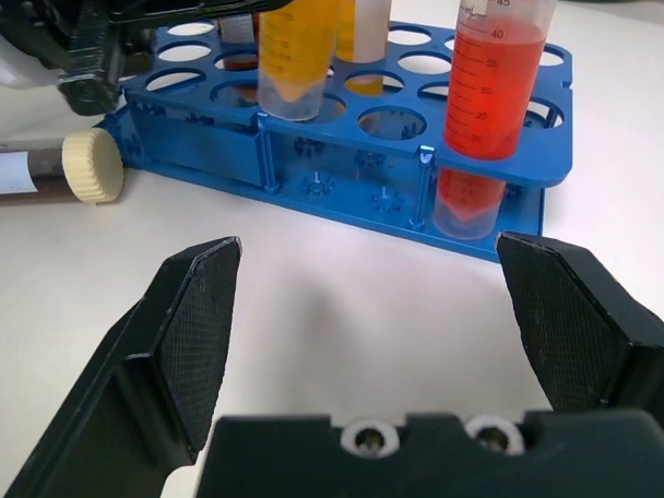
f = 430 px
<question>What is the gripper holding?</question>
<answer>The gripper's jaws are open and it isn't holding anything.</answer>
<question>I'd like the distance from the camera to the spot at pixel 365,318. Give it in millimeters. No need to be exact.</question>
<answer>About 160mm.</answer>
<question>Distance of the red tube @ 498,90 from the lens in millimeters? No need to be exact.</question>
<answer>About 139mm.</answer>
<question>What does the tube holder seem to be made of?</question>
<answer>Plastic</answer>
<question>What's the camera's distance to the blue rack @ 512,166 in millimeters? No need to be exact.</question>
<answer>About 155mm.</answer>
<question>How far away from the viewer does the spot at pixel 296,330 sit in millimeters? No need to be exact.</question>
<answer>About 156mm.</answer>
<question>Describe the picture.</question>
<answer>An open black gripper faces a blue rack holding tubes of colored liquid on a white surface, with a dark capped tube lying to the left and part of another black device at the upper left.</answer>
